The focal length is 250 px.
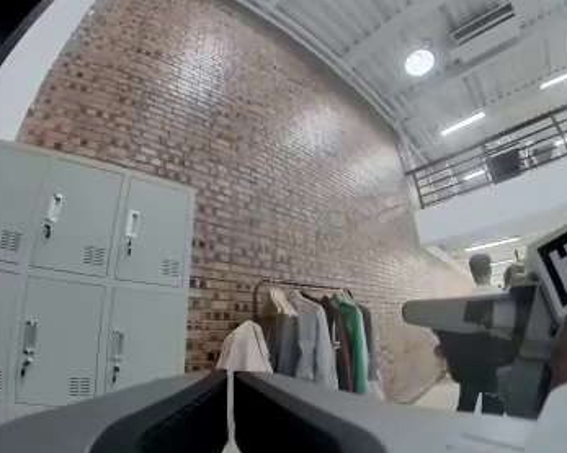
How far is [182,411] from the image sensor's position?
2.42 inches

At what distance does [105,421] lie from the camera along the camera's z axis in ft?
0.148

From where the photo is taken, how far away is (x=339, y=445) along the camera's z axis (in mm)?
52

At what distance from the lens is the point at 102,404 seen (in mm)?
52

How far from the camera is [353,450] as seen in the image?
5.0 cm

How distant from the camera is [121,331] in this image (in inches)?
22.61

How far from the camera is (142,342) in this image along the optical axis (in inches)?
23.89

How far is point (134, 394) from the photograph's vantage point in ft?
0.206

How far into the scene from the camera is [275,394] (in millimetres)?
80
